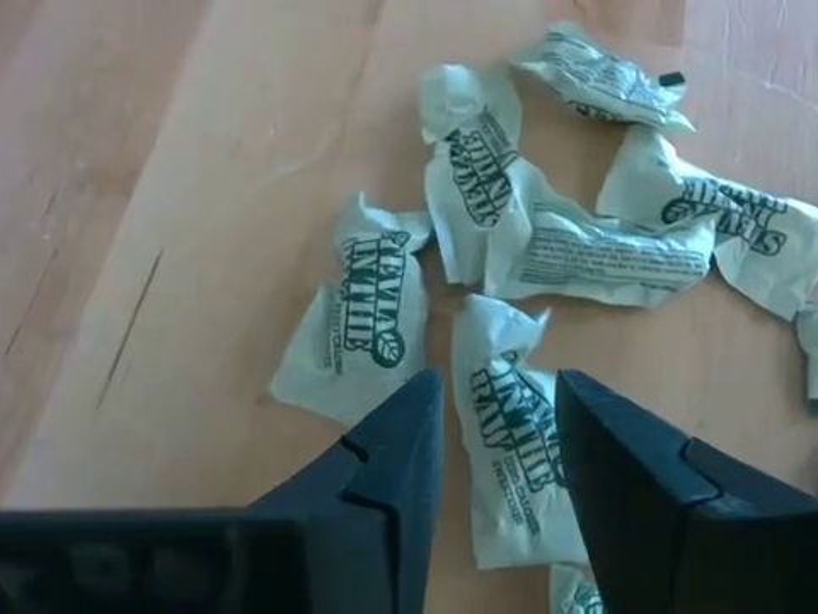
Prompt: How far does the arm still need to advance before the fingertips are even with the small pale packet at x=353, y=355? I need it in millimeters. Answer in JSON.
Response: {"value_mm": 10}

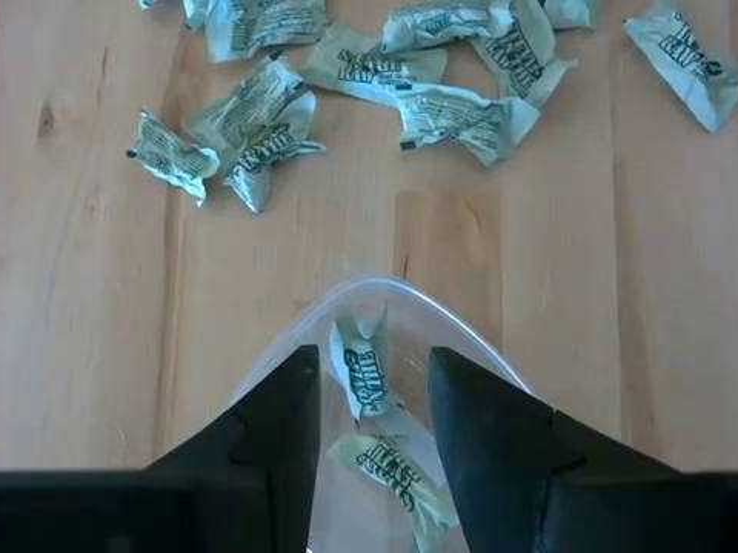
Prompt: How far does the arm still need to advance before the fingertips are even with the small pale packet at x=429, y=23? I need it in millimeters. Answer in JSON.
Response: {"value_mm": 135}

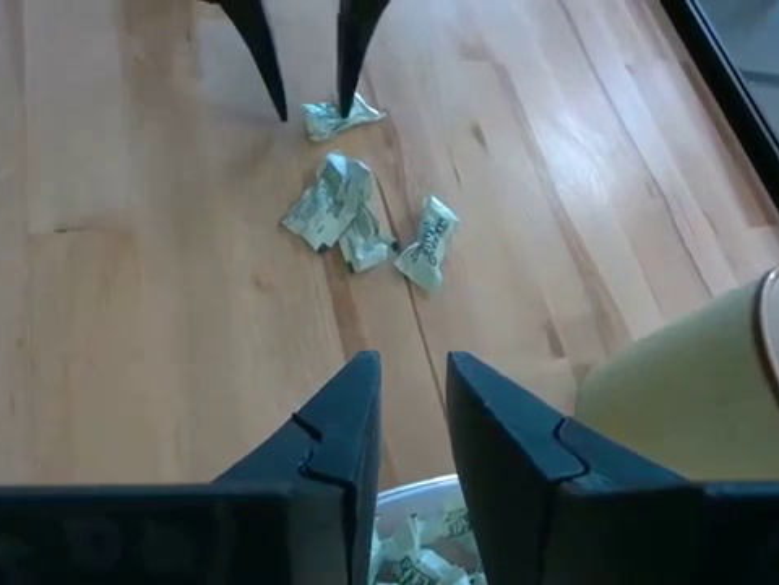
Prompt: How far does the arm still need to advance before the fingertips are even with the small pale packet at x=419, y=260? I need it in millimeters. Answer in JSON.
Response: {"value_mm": 175}

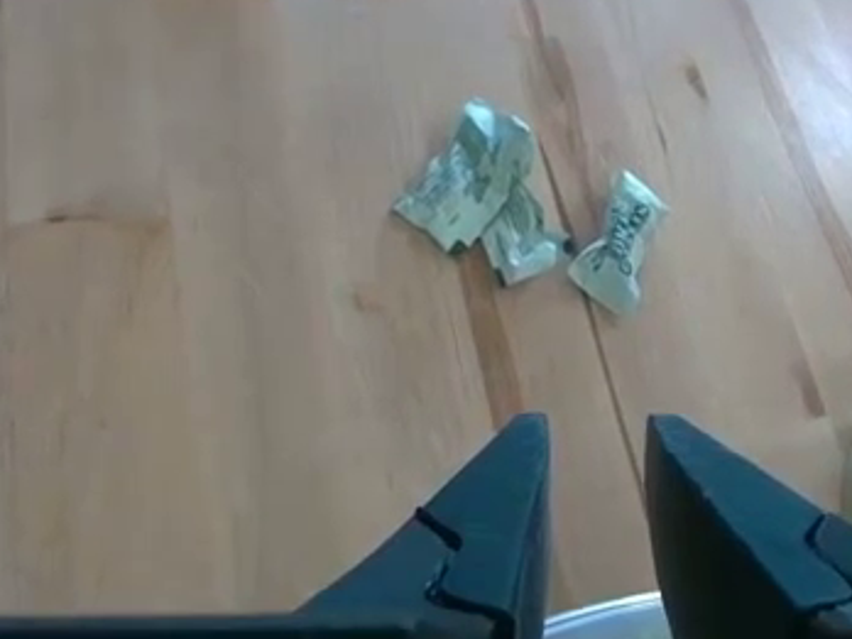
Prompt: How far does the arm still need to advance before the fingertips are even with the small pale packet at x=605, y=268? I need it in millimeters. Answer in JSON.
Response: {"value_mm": 174}

